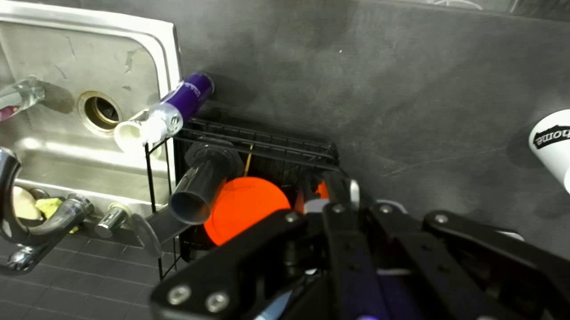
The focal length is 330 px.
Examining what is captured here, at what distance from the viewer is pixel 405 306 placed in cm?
8.3

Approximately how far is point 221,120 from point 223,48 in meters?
0.13

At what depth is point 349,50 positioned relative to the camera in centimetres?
48.6

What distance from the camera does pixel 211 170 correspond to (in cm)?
51.9

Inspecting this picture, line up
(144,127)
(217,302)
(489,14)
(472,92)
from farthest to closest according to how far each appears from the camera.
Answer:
1. (472,92)
2. (489,14)
3. (144,127)
4. (217,302)

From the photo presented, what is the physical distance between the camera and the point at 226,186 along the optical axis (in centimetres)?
57.3

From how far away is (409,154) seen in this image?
56.3 centimetres

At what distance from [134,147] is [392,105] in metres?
0.53

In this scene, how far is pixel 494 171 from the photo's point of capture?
0.55m

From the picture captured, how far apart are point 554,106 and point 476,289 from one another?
549 mm

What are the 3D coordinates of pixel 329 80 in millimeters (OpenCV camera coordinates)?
(70, -126, 516)

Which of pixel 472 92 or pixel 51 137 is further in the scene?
pixel 51 137

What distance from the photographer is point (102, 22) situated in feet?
1.71

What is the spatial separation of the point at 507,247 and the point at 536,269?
0.035ft

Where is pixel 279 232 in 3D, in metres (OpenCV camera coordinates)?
(-0.002, 0.024, 0.110)

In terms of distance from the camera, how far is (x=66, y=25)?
0.54m

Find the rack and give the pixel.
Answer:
[289,154]

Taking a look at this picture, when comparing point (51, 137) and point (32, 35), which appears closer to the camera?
point (32, 35)
